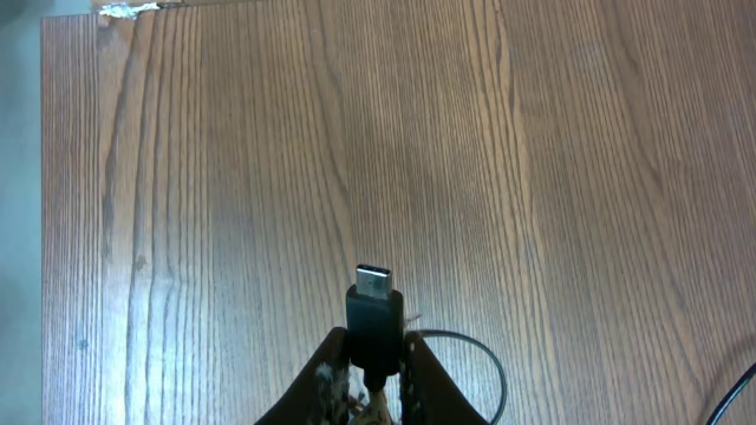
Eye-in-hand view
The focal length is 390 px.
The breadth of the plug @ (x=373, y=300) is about 0.5 in.
